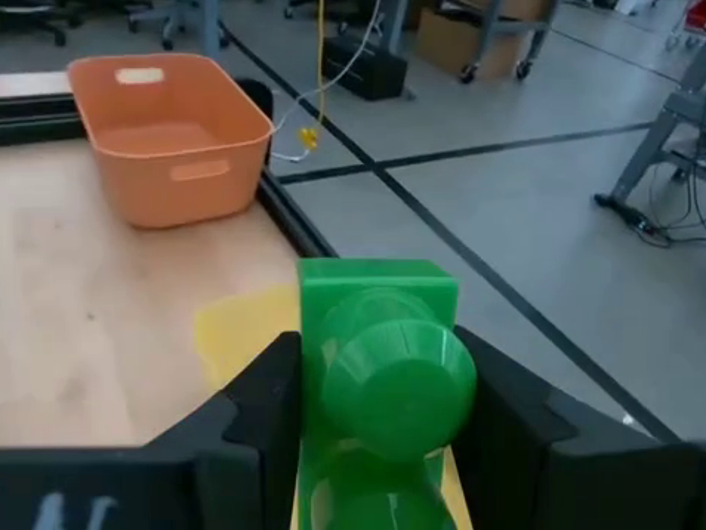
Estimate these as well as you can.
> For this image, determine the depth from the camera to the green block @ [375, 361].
2.9 inches.
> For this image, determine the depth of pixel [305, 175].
82.7 inches.
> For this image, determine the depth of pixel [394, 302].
3.4 inches.
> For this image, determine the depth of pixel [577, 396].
56.6 inches.
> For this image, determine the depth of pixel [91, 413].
10.4 inches.
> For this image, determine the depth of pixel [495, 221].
81.6 inches.
